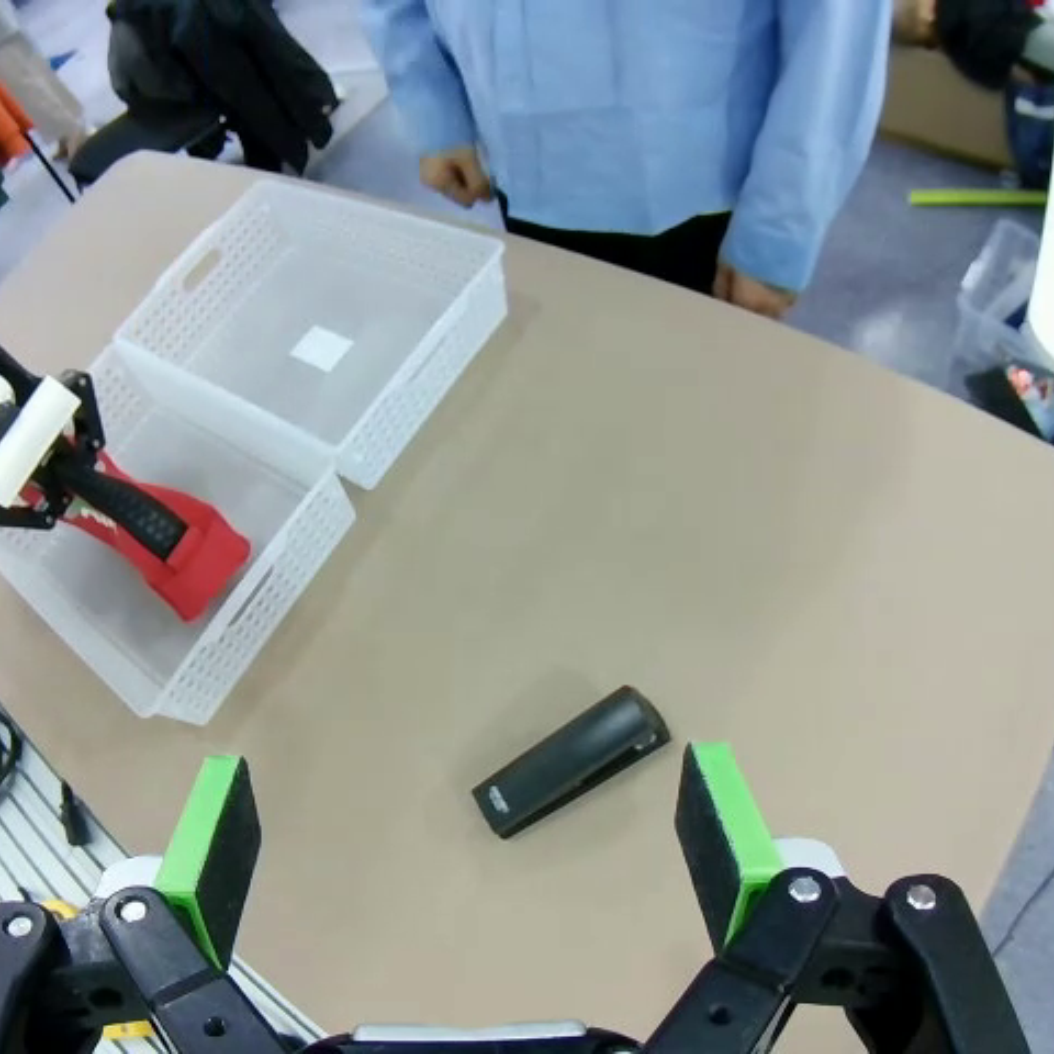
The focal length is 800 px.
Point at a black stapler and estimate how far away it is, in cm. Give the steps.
Location: (569, 760)
Opposite edges: (483, 814), (656, 708)
Apparent size = √((656 − 483)² + (814 − 708)²) = 203 px
Physical size ≈ 11.5 cm
Depth = focal length × physical size / apparent size = 800 × 11.5 / 203 = 45.3 cm
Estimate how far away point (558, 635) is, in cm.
51.2
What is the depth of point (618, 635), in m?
0.502
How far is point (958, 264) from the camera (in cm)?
161.0
